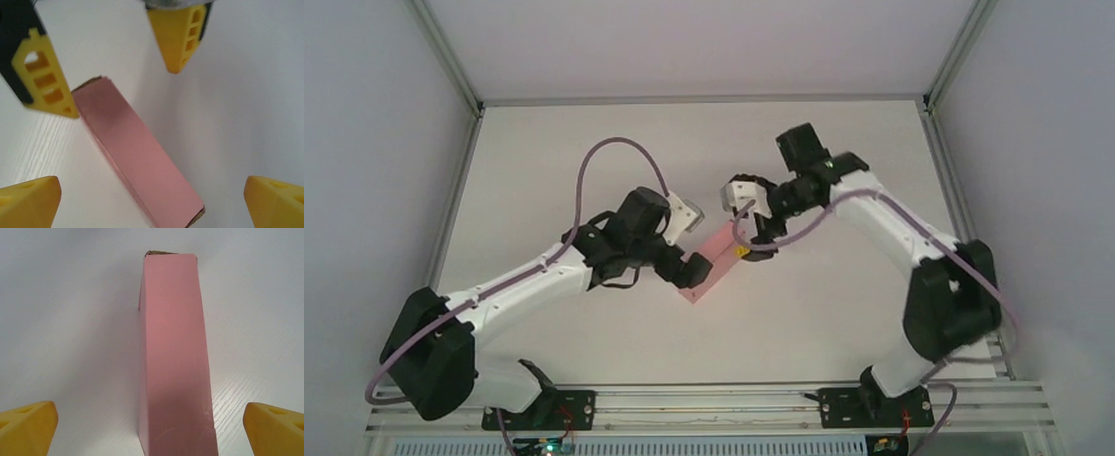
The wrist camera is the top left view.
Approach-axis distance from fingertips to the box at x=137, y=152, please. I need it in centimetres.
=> 5.4
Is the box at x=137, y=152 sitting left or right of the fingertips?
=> left
